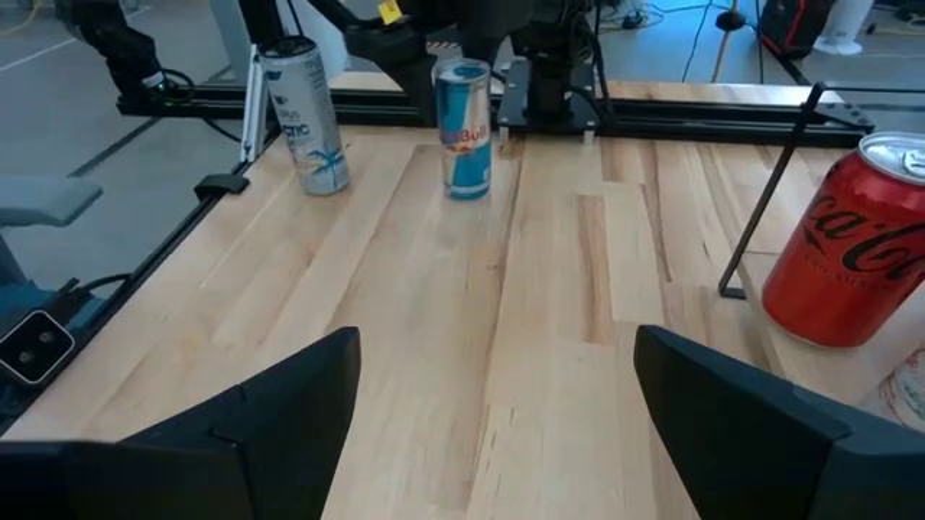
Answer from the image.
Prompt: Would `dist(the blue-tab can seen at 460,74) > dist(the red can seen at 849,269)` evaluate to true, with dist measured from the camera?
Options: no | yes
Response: yes

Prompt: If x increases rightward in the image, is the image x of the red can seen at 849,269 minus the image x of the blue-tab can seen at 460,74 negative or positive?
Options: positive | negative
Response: positive

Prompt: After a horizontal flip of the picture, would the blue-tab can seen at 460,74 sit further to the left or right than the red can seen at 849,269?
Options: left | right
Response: right

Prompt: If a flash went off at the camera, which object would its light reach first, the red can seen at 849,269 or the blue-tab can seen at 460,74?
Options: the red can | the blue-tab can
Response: the red can

